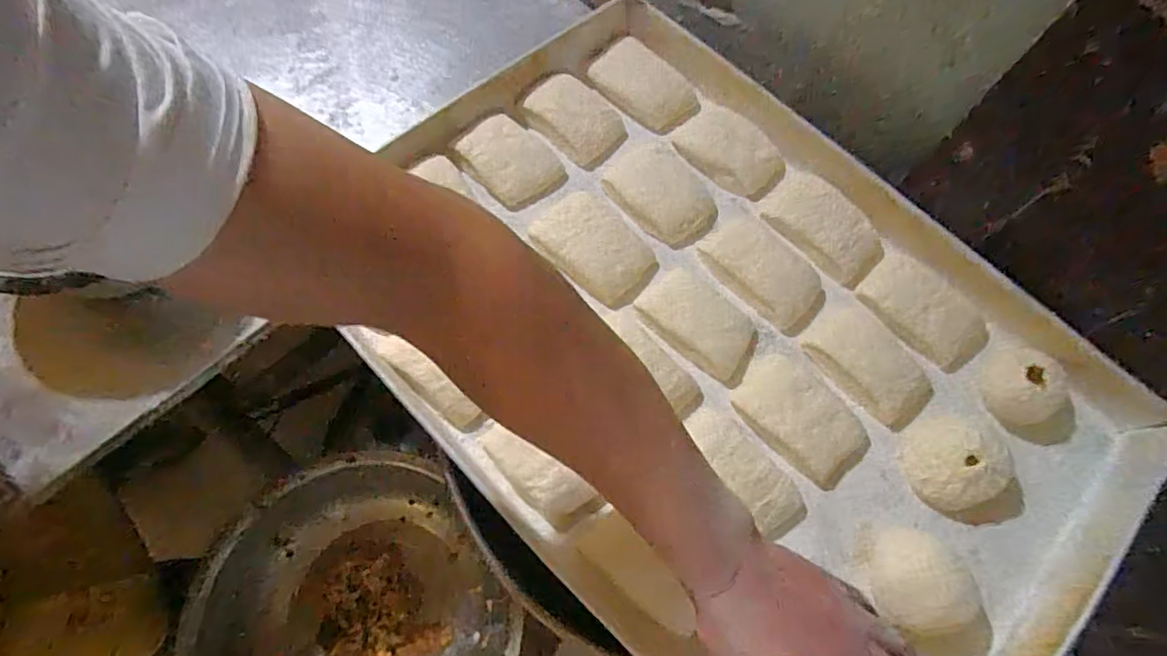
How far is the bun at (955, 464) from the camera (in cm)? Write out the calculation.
Edges: (898, 463), (1013, 463)
Actual size ≈ 8.9 cm
Size in the image = 1013 - 898 = 115 px
Focal length ≈ 580 px
Depth = focal length * actual size / size in the image = 580 * 8.9 / 115 = 44.9 cm
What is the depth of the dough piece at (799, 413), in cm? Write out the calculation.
Edges: (747, 368), (856, 465)
Actual size ≈ 11.6 cm
Size in the image = sqrt((856 - 747)^2 + (465 - 368)^2) = 146 px
Depth = focal length * actual size / size in the image = 580 * 11.6 / 146 = 46.1 cm
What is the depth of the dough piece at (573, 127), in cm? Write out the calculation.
Edges: (534, 88), (614, 152)
Actual size ≈ 10.2 cm
Size in the image = sqrt((614 - 534)^2 + (152 - 88)^2) = 102 px
Depth = focal length * actual size / size in the image = 580 * 10.2 / 102 = 58.0 cm
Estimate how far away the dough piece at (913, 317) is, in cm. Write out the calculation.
Edges: (873, 268), (976, 353)
Actual size ≈ 11.6 cm
Size in the image = sqrt((976 - 873)^2 + (353 - 268)^2) = 134 px
Depth = focal length * actual size / size in the image = 580 * 11.6 / 134 = 50.2 cm
